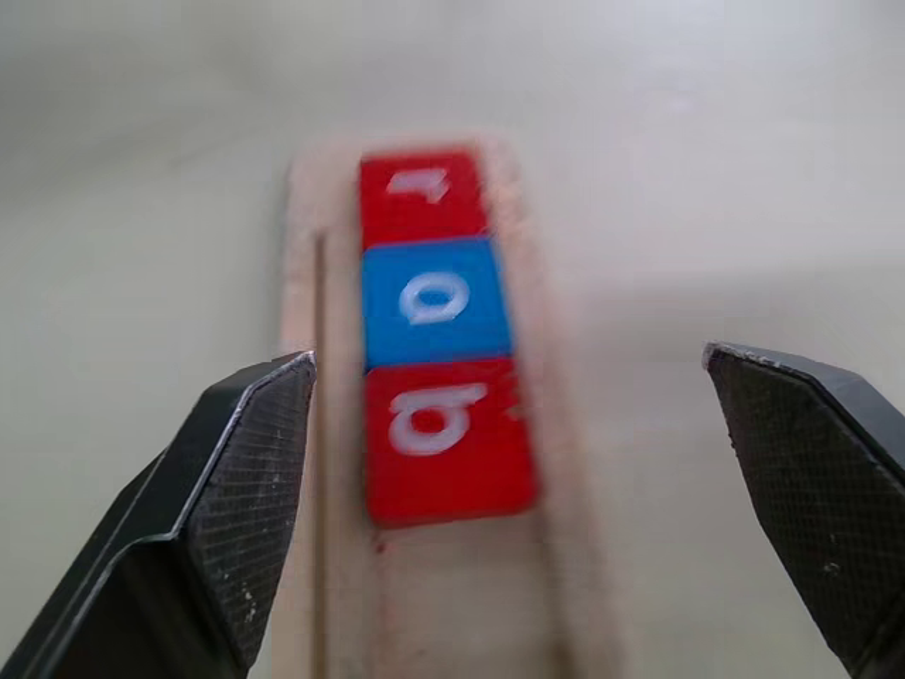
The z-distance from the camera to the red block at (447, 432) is 11 cm.
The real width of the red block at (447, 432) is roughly 3 cm.
